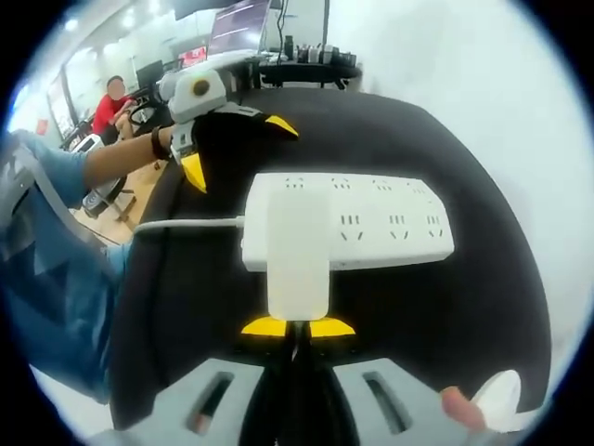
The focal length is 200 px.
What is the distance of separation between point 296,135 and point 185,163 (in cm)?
13.8

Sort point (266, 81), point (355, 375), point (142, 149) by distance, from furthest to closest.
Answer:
point (266, 81) → point (142, 149) → point (355, 375)

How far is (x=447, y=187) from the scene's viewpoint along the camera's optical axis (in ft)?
0.806

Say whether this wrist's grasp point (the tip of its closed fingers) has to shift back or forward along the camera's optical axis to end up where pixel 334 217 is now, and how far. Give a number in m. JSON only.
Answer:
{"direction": "forward", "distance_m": 0.031}

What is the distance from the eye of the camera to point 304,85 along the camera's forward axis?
3.997ft

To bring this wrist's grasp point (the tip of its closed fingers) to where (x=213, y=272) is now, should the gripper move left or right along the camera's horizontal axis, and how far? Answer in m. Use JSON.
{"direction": "left", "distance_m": 0.089}

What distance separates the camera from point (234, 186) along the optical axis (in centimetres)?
22.6

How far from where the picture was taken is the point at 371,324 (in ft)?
0.449

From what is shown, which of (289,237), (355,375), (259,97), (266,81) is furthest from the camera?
(266,81)

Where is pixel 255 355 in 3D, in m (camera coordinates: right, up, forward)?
(-0.018, -0.053, 0.066)

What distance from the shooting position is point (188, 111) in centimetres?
19.5

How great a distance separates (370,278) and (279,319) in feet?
0.326

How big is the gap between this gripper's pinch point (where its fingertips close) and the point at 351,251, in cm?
5.0

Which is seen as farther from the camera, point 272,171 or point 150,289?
point 272,171

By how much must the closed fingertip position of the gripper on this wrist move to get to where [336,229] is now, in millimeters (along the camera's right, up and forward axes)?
(18, 51, 27)

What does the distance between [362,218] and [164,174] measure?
0.285 m

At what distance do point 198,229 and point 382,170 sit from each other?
0.815ft

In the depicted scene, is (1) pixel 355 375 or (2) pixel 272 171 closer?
(1) pixel 355 375

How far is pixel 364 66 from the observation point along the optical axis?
878 mm

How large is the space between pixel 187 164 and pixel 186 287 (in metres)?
0.123

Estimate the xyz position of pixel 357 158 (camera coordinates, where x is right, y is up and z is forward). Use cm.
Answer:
(8.6, 9.7, 26.8)

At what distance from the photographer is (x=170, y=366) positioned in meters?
0.106

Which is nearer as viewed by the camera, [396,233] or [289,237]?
[289,237]

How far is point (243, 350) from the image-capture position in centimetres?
6.8

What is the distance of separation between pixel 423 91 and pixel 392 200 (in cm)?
66.4

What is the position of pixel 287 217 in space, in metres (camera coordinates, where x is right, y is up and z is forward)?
(-0.006, 0.003, 0.097)

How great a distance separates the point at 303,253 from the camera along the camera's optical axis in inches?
3.81
